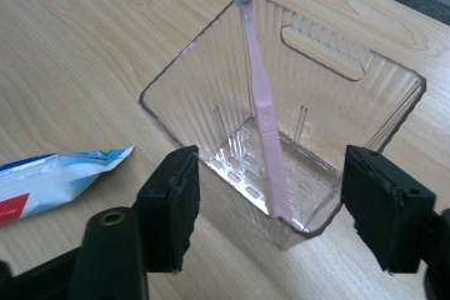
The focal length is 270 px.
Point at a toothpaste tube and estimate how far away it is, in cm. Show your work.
Position in the image: (30, 184)
Edges: (49, 154), (63, 203)
Apparent size = sqrt((63 - 49)**2 + (203 - 154)**2) = 51 px
Actual size ~ 4.0 cm
Depth = focal length * actual size / apparent size = 270 * 4.0 / 51 = 21.2 cm
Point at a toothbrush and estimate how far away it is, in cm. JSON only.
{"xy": [269, 130], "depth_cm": 16.8}
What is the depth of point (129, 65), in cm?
29.2
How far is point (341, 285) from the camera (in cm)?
18.9
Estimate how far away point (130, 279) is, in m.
0.05
